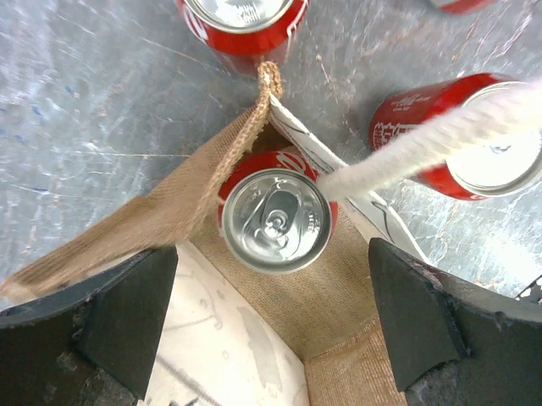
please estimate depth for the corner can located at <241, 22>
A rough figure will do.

About 14 centimeters.

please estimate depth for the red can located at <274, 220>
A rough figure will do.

About 16 centimeters.

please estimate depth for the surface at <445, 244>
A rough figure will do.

About 29 centimeters.

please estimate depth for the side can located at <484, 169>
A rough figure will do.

About 16 centimeters.

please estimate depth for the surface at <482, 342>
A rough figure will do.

About 7 centimeters.

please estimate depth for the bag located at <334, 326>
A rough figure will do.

About 30 centimeters.

